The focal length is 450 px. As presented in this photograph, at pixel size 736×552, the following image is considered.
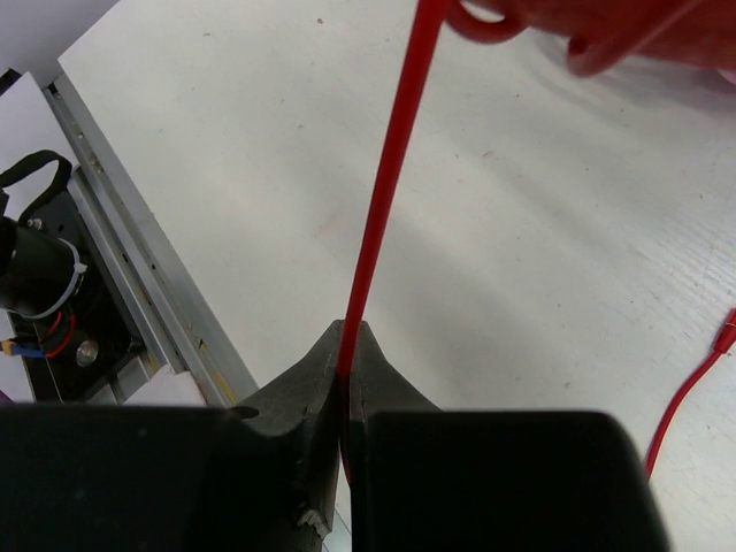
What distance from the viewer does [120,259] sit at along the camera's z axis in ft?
1.187

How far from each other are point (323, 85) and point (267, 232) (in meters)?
0.126

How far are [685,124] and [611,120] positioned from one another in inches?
1.48

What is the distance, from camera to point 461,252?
0.265 meters

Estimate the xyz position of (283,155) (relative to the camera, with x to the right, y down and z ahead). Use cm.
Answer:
(-6.3, -9.5, 33.6)

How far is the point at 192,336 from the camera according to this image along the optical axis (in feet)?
1.027

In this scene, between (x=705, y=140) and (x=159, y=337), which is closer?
(x=705, y=140)

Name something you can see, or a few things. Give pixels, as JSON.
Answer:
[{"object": "cable", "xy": [385, 196]}, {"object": "blurred red headphones", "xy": [621, 29]}]

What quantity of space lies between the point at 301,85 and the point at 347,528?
1.147 ft

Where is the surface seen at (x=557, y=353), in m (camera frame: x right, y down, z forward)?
(0.097, 0.036, 0.231)

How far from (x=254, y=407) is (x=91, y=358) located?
0.305 metres

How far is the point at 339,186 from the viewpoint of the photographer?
1.018ft

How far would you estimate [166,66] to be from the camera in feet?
1.388

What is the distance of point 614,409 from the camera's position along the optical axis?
21.4 centimetres

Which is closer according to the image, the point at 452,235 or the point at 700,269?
the point at 700,269

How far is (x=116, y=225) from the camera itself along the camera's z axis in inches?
14.93

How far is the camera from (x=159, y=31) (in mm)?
447

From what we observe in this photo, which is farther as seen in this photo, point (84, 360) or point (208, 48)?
point (208, 48)
